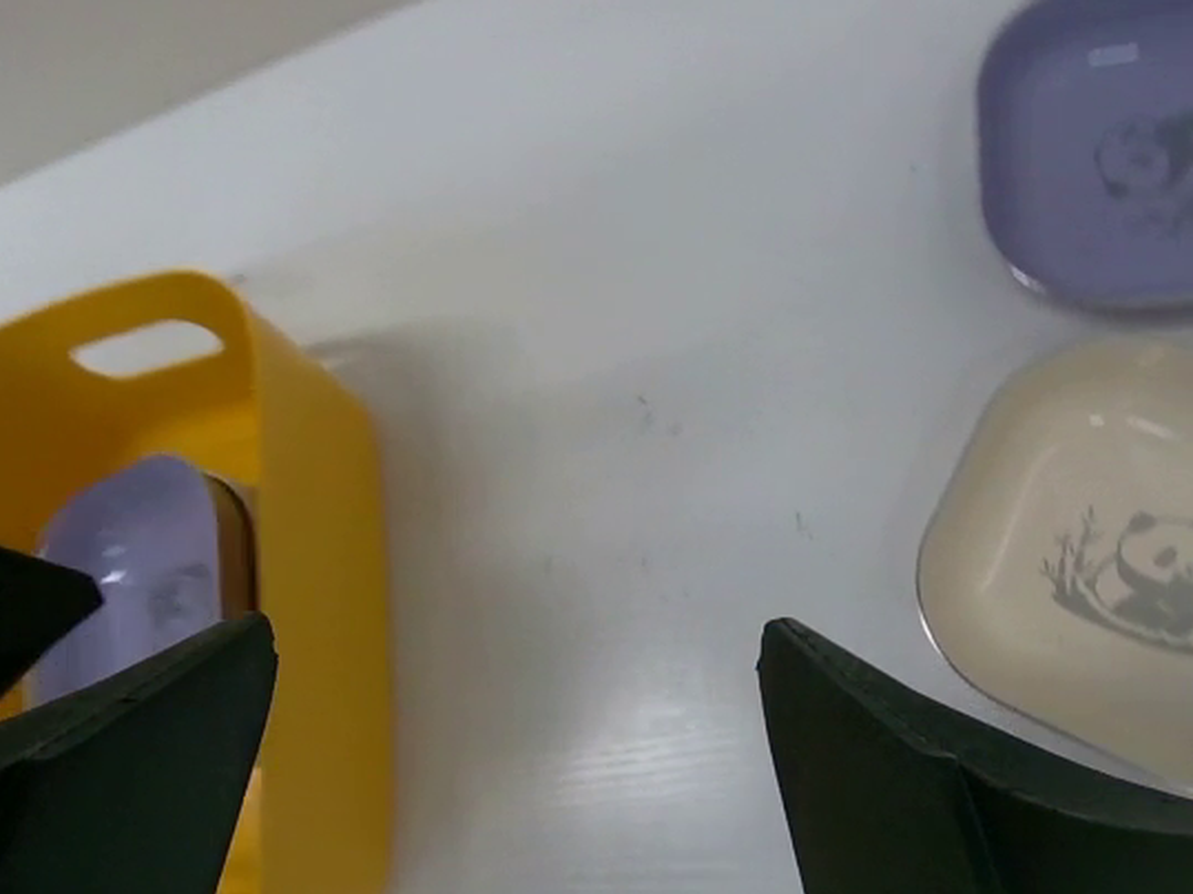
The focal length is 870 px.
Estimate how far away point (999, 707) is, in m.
0.33
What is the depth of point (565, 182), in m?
0.45
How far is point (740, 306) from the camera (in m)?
0.40
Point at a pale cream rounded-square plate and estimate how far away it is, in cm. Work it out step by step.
Position in the image: (1074, 580)
Endpoints: (1076, 350), (1076, 735)
Apparent size = 735 − 350 = 385 px
Physical size ≈ 15.1 cm
Depth = focal length × physical size / apparent size = 870 × 15.1 / 385 = 34.1 cm
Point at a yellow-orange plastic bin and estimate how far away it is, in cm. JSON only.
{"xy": [23, 425], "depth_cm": 45.0}
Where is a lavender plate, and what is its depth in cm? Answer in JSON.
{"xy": [1105, 94], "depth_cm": 35.8}
